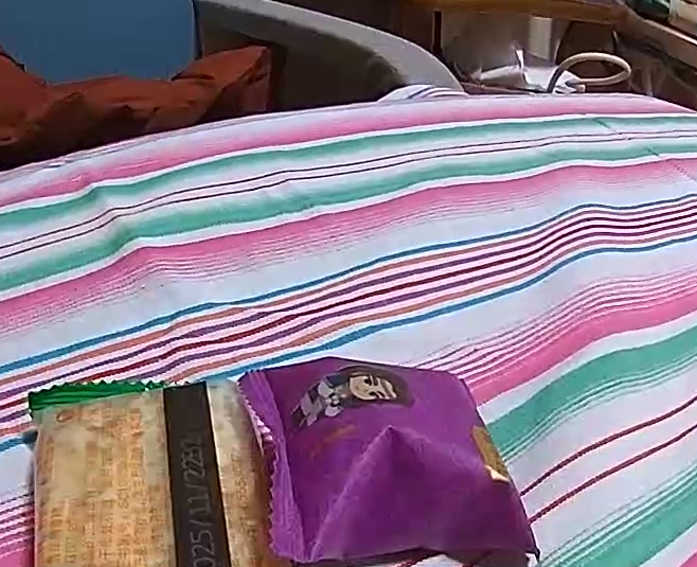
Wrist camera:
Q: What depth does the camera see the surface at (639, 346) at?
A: 20.5 centimetres.
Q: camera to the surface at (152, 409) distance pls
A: 13.3 centimetres.
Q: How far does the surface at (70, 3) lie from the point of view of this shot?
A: 74.2 centimetres.
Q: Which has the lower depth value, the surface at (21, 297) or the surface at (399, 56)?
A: The surface at (21, 297).
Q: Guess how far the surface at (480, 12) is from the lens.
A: 83.9 centimetres.
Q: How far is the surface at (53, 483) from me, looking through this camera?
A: 11.6 centimetres.
